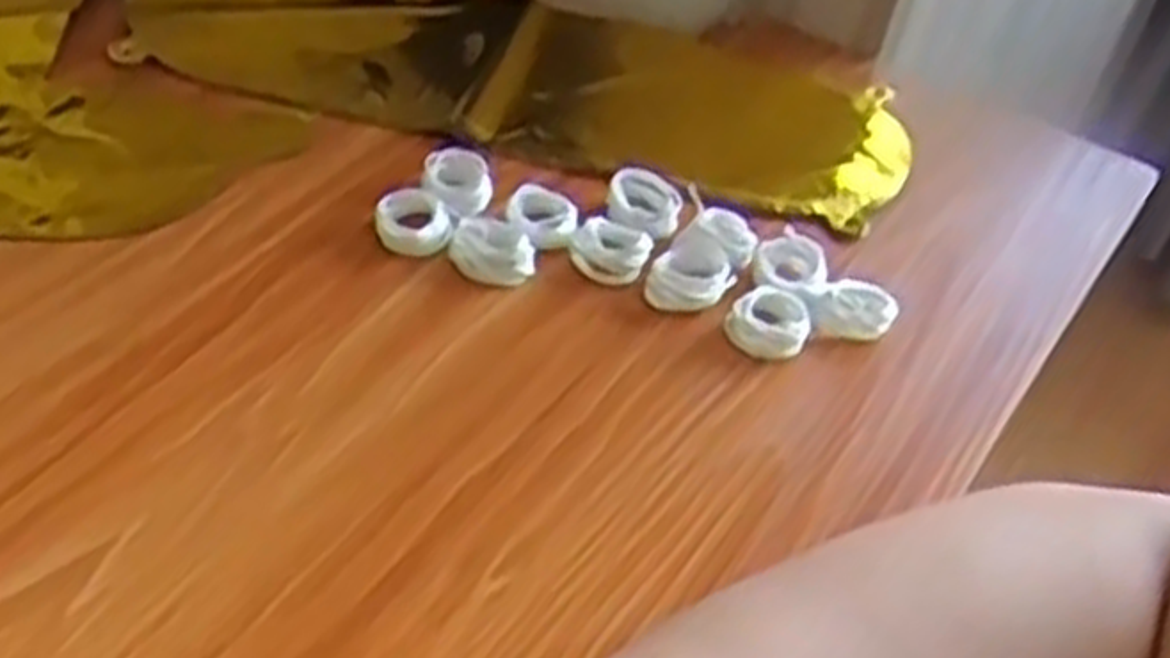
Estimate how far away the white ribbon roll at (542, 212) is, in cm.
54.7
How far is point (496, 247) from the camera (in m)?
0.525
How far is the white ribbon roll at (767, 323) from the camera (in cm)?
51.2
